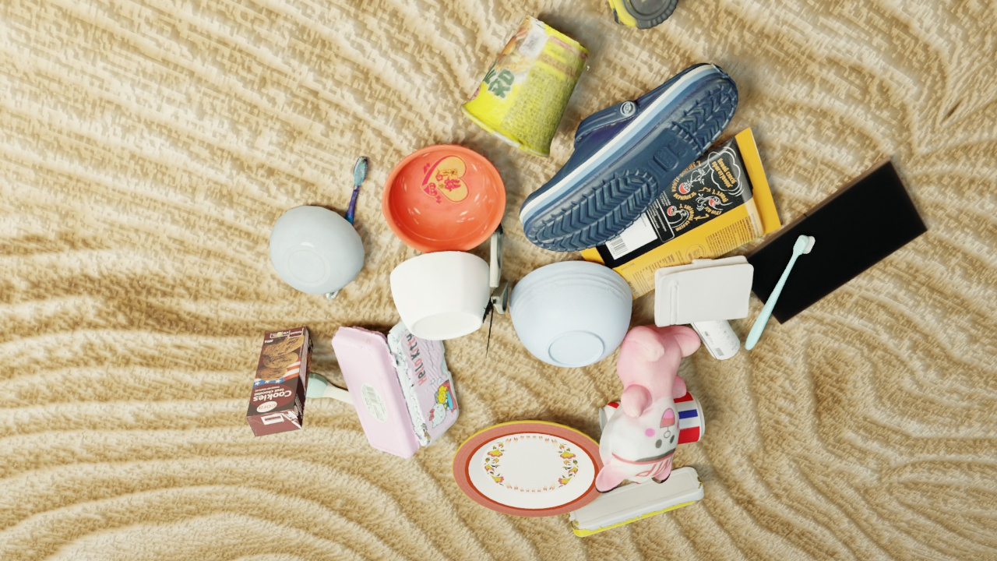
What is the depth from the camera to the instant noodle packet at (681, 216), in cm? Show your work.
Opposite edges: (583, 258), (763, 168)
Physical span parallel to the image plane ≈ 23.3 cm
Apparent span = √((763 - 583)² + (258 - 168)²) = 201 px
Focal length ≈ 710 px
Depth = focal length × physical span / apparent span = 710 × 23.3 / 201 = 82.3 cm
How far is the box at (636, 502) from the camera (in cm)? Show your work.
Opposite edges: (569, 522), (699, 480)
Physical span parallel to the image plane ≈ 21.1 cm
Apparent span = √((699 - 569)² + (522 - 480)²) = 137 px
Depth = focal length × physical span / apparent span = 710 × 21.1 / 137 = 109.4 cm
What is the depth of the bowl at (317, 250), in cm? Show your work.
Opposite edges: (269, 249), (364, 249)
Physical span parallel to the image plane ≈ 10.4 cm
Apparent span = 364 - 269 = 95 px
Depth = focal length × physical span / apparent span = 710 × 10.4 / 95 = 77.7 cm
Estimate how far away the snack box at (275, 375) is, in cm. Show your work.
Opposite edges: (286, 329), (272, 434)
Physical span parallel to the image plane ≈ 12.1 cm
Apparent span = √((286 - 272)² + (434 - 329)²) = 106 px
Depth = focal length × physical span / apparent span = 710 × 12.1 / 106 = 81.0 cm
